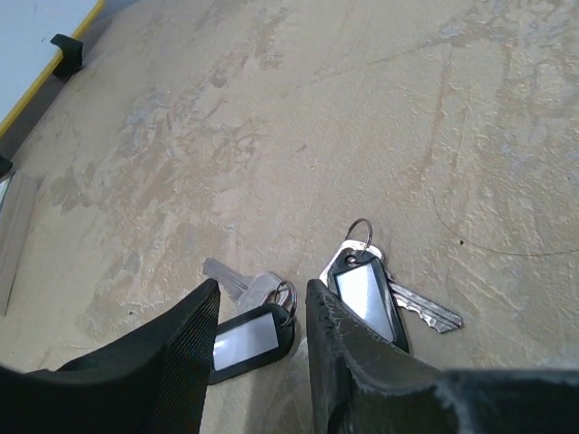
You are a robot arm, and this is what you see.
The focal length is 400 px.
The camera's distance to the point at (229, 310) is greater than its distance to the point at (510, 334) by 0.052 m.
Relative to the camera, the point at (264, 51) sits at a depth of 0.277 m.
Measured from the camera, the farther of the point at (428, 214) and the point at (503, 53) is the point at (503, 53).
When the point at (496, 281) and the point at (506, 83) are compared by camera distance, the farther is the point at (506, 83).
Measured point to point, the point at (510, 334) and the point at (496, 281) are 0.017 m apart.
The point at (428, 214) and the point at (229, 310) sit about 0.090 m from each other.
